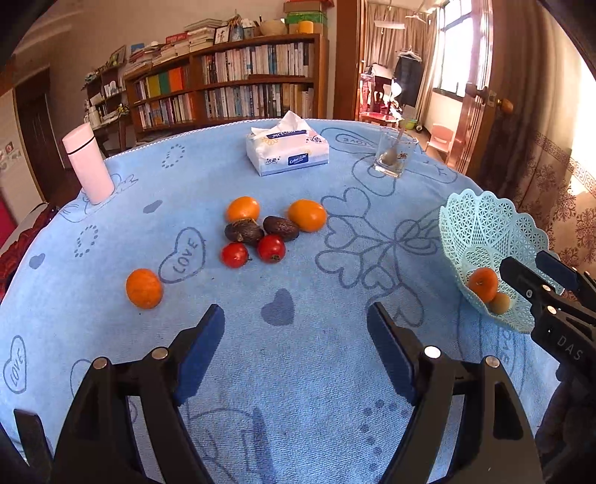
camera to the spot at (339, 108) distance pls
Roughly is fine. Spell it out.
One hundred twenty-one centimetres.
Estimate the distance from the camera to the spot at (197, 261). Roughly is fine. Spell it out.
Twenty-three centimetres.
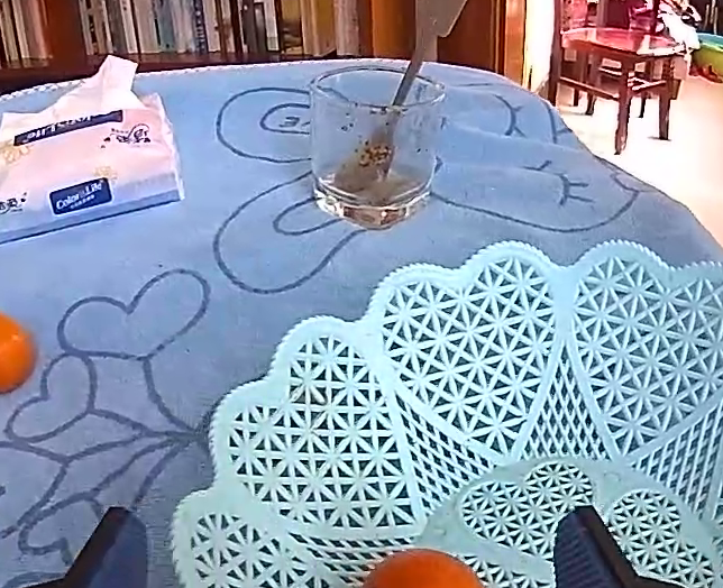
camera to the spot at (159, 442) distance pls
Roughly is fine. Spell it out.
Twenty-five centimetres.
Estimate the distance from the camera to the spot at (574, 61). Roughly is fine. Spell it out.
Two hundred seventy-three centimetres.
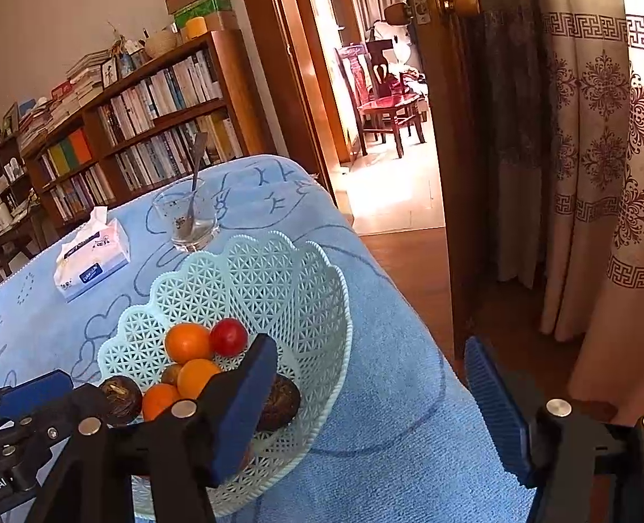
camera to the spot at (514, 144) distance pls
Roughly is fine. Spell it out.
Eighty-one centimetres.
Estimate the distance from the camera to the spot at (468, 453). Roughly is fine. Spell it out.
Fourteen centimetres.
